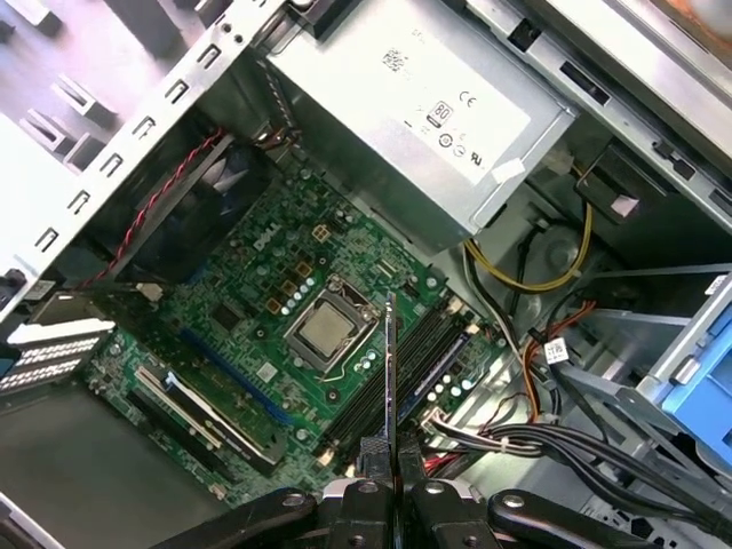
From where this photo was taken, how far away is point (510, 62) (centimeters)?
approximately 21.9 centimeters

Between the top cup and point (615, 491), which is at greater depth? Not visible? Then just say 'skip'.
skip

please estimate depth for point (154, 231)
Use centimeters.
approximately 21.9 centimeters

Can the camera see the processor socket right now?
yes

